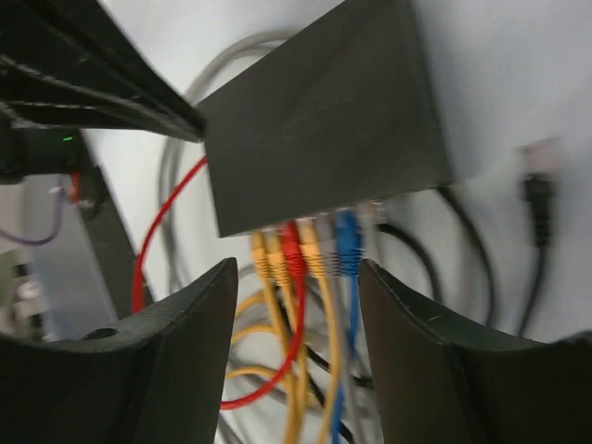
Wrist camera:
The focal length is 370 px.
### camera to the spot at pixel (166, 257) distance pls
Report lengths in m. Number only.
0.396

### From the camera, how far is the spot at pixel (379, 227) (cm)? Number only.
21.6

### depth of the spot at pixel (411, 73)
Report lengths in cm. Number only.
16.2

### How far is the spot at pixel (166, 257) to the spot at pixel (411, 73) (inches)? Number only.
12.6

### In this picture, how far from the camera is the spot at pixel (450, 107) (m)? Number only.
0.184

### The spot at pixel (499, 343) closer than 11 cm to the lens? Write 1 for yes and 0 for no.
1

